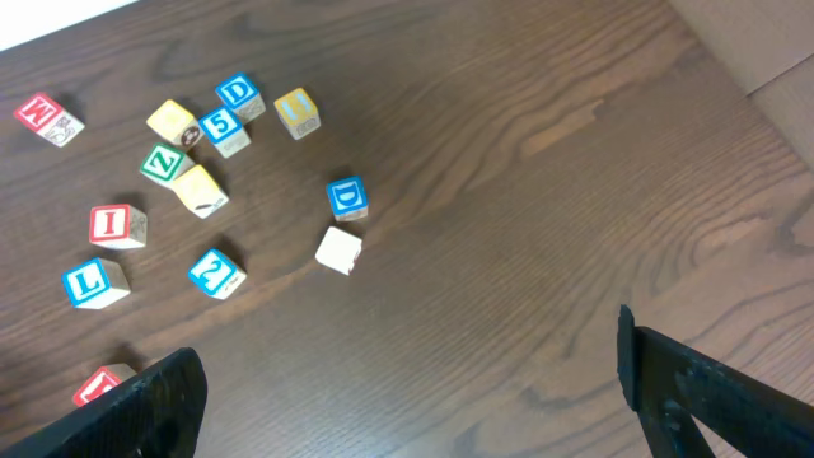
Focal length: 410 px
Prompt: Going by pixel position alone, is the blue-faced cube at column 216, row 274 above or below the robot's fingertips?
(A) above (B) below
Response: (A)

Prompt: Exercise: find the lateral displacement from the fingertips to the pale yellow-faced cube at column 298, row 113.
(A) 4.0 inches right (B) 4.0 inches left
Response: (B)

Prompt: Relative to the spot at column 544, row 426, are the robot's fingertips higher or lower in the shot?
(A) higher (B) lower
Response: (A)

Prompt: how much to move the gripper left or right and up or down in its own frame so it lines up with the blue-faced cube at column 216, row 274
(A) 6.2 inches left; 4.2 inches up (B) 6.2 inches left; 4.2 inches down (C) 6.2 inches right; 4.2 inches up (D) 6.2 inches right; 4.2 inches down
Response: (B)

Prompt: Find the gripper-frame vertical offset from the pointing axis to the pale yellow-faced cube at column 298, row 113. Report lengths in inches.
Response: 0.3 inches up

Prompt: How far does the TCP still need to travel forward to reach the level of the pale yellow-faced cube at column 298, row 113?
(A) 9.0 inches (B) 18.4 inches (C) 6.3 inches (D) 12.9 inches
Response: (D)

